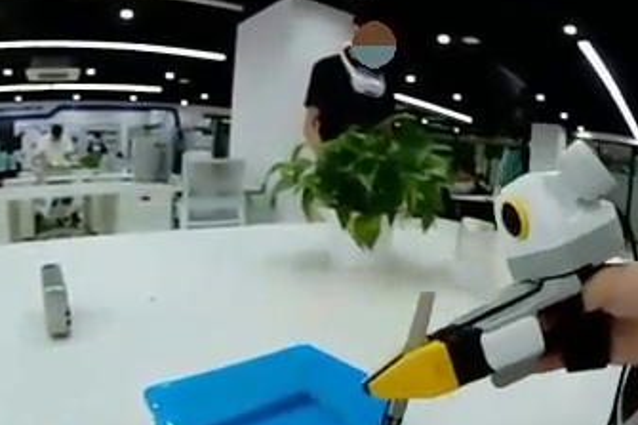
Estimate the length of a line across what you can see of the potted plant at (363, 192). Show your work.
Real size ≈ 22.6 cm
Edges: (346, 133), (378, 239)
Apparent size = √((378 − 346)² + (239 − 133)²) = 111 px
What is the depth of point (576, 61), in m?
3.017
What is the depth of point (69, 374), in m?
0.375
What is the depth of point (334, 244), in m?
1.118
